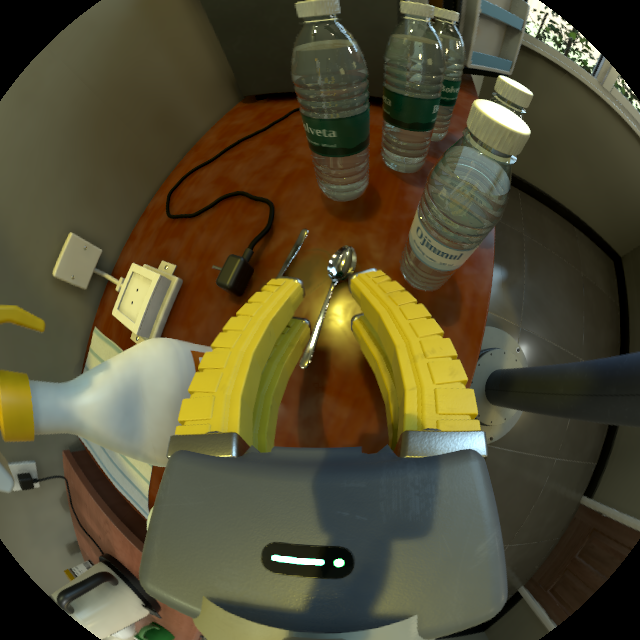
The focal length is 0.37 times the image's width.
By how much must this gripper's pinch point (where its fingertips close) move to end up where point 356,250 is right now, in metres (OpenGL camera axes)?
(0.036, 0.071, -0.108)

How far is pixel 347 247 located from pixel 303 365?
135mm

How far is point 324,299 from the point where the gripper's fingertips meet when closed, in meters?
0.102

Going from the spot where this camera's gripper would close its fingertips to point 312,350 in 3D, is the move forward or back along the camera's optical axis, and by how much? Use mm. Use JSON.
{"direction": "forward", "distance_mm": 88}

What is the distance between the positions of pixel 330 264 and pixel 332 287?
3.0cm

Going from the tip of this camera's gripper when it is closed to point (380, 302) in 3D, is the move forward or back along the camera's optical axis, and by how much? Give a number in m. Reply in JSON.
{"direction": "back", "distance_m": 0.040}

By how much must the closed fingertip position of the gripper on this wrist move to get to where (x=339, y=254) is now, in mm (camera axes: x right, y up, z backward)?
(16, 64, -103)

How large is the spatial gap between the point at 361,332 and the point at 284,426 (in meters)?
0.148

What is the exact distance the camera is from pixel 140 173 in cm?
30.2

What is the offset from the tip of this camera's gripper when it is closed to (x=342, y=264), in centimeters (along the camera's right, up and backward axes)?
(1.9, 5.3, -10.4)

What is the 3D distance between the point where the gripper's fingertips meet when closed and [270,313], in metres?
0.047

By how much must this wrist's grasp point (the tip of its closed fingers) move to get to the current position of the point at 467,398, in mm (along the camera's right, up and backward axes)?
(39, -32, 88)

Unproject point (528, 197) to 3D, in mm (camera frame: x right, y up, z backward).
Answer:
(1457, 856, -1004)

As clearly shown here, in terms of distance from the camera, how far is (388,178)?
0.895ft

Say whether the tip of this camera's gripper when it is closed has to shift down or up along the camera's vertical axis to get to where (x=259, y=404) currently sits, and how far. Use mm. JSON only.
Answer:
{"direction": "down", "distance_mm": 48}

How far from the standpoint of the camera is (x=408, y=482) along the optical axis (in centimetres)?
4.1

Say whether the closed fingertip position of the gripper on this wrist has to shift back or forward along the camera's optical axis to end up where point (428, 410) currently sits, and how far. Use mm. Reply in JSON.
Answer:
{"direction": "back", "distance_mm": 87}

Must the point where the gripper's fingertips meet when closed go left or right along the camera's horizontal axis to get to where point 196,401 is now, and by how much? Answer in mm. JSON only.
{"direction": "left", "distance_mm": 48}

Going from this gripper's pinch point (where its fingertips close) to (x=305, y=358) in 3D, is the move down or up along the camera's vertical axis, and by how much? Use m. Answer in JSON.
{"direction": "down", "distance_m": 0.047}

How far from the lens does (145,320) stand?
0.796 feet
